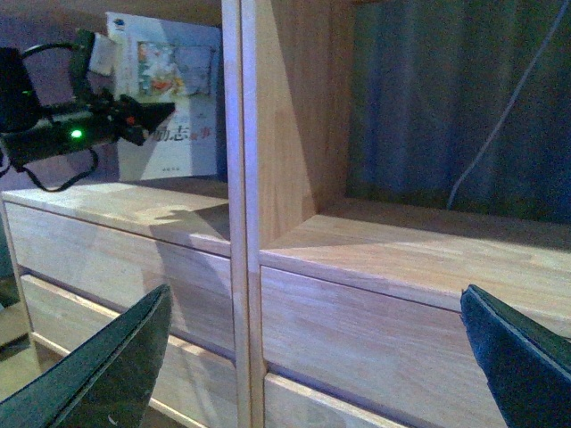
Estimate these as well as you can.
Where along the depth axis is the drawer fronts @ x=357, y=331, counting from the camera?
38.0 cm
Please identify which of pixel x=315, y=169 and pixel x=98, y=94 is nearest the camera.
Pixel x=98, y=94
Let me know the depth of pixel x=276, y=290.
42.0 cm
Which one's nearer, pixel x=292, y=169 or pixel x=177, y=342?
Pixel x=292, y=169
